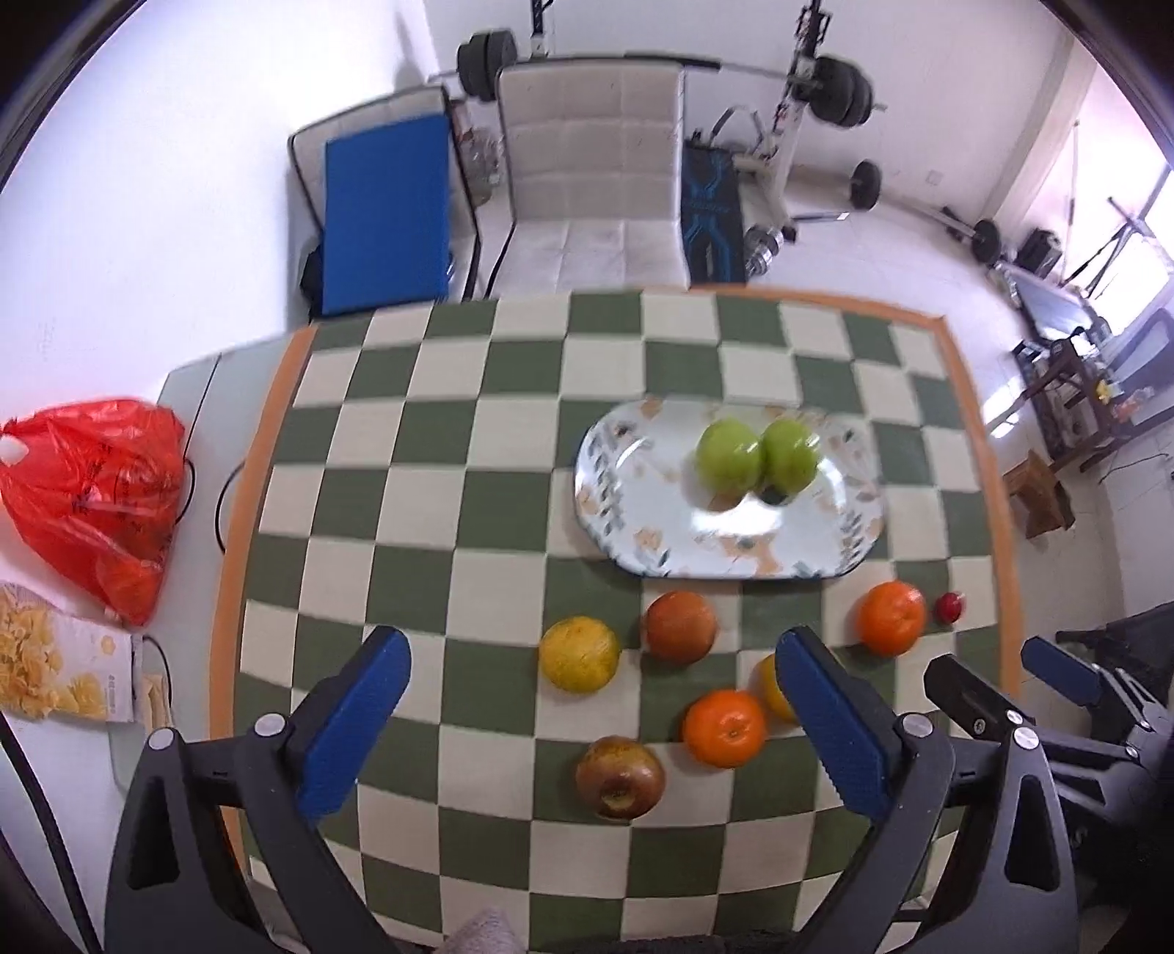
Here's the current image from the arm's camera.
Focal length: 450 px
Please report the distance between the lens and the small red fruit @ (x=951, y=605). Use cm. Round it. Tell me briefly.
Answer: Along the camera's viewing axis, the small red fruit @ (x=951, y=605) is 31 centimeters out.
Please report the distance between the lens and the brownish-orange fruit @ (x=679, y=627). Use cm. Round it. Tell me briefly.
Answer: Along the camera's viewing axis, the brownish-orange fruit @ (x=679, y=627) is 29 centimeters out.
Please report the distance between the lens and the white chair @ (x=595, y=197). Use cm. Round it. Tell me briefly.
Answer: Along the camera's viewing axis, the white chair @ (x=595, y=197) is 88 centimeters out.
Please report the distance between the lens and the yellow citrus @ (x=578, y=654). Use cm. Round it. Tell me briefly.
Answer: Along the camera's viewing axis, the yellow citrus @ (x=578, y=654) is 29 centimeters out.
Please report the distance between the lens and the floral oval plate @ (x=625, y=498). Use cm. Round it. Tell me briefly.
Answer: Along the camera's viewing axis, the floral oval plate @ (x=625, y=498) is 37 centimeters out.
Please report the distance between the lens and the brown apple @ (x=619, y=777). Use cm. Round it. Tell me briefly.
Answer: Along the camera's viewing axis, the brown apple @ (x=619, y=777) is 26 centimeters out.
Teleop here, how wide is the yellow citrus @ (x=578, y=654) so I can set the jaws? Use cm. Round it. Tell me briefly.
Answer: To fit around the yellow citrus @ (x=578, y=654), the fingers should spread 6 centimeters.
